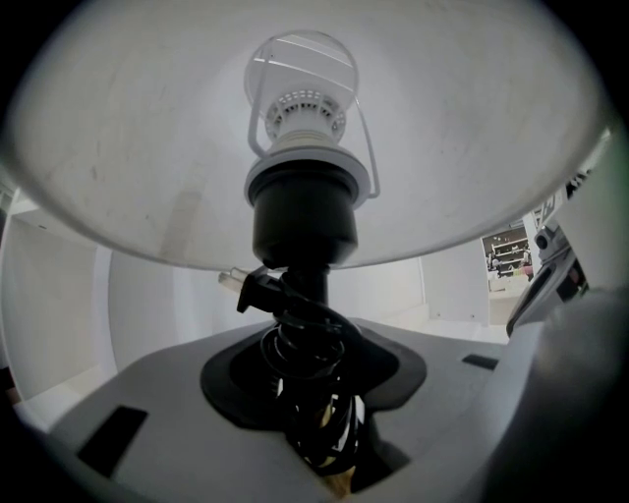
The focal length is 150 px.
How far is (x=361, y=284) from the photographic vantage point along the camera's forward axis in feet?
1.309

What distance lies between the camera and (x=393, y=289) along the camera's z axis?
44.2 centimetres

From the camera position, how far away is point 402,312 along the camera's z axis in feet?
1.413

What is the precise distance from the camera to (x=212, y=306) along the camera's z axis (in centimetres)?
25.2

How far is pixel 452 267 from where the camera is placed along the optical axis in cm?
41.5

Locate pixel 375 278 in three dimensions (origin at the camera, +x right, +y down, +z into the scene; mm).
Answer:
(183, 83, 425)

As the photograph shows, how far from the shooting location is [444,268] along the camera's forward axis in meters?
0.441

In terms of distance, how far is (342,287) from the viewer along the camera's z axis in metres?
0.375

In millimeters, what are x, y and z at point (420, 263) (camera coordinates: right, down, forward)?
(427, 52, 530)

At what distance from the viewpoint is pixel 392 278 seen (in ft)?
1.480

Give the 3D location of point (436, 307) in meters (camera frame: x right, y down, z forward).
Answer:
(0.462, 0.217, 0.450)

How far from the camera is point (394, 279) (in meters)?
0.454
